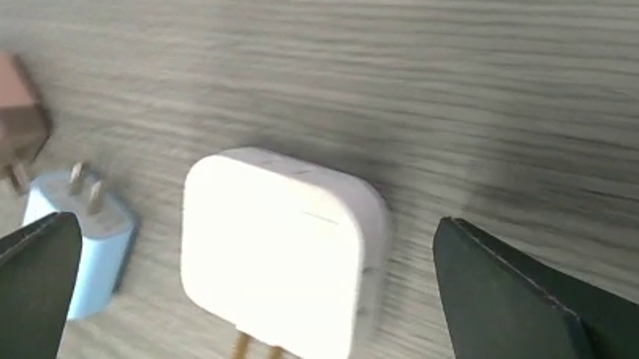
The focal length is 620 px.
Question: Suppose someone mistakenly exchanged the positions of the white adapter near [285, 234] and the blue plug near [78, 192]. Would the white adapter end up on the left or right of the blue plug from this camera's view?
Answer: left

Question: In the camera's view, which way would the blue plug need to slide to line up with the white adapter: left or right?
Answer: right

